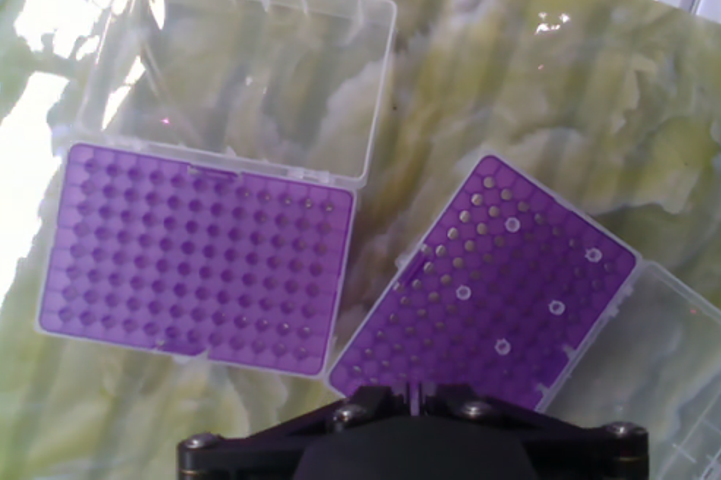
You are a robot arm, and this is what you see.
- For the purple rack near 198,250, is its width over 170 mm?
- no
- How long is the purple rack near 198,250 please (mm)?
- 118 mm
